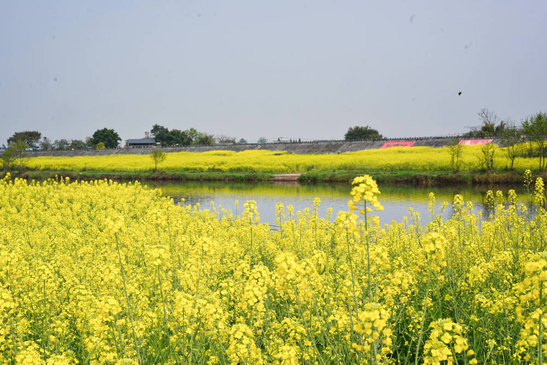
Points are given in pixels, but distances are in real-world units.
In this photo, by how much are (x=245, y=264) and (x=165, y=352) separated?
50.1 inches

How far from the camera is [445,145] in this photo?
50781mm

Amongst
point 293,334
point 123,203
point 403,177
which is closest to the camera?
point 293,334

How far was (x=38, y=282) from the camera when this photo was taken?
5035 millimetres

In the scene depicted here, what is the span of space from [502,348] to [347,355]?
4.82ft

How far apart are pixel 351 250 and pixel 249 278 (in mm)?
2224

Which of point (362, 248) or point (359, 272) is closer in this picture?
point (362, 248)

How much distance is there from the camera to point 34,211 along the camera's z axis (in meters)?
13.1

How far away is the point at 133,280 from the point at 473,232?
696 cm

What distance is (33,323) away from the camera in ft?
16.9

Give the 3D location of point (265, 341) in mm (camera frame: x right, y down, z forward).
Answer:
(-81, 1516, 3803)

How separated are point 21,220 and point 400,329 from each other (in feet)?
33.3

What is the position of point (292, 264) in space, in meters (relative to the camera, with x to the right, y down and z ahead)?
(0.14, 0.59, 2.86)

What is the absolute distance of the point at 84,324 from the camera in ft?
12.1

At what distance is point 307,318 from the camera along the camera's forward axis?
4379 millimetres

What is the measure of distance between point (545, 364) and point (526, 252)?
11.8 feet

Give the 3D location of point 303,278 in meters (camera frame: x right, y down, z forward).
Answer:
(0.26, 0.84, 3.45)

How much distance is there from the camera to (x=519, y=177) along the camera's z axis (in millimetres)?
28719

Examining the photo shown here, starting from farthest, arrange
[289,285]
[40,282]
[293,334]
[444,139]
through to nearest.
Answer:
[444,139], [40,282], [289,285], [293,334]

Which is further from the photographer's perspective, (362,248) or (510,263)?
(510,263)

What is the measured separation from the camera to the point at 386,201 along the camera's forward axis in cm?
2211

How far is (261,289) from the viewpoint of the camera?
3242 millimetres

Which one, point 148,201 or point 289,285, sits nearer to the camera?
point 289,285
